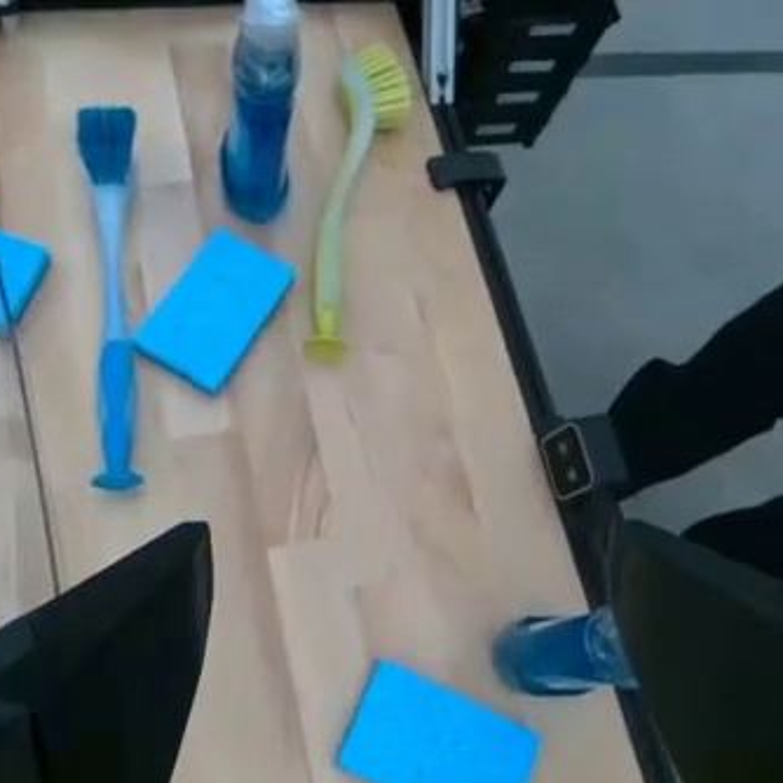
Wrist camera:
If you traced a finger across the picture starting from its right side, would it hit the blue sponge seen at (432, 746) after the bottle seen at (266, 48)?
No.
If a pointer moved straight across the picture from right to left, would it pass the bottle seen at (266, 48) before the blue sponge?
No.
